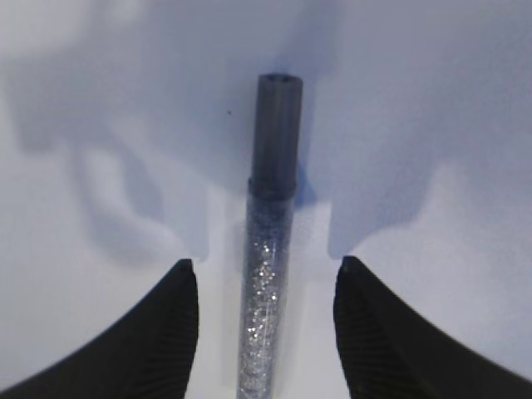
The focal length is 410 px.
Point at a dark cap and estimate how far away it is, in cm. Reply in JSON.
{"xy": [274, 134], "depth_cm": 10.9}
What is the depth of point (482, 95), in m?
0.112
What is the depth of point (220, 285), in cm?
14.5
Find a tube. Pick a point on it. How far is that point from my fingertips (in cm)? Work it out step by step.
Where the fingertips would meet: at (264, 269), depth ≈ 12.1 cm
Tube: at (268, 316), depth ≈ 13.7 cm
Ahead = object depth - fingertip depth = 13.7 - 12.1 = 1.6 cm
Right of the fingertips ≈ 0.1 cm
Down from the fingertips ≈ 1.9 cm
Straight-line distance = √(ahead² + right² + down²) = √(1.6² + 0.1² + 1.9²) = 2.5 cm
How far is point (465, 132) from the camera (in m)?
0.117
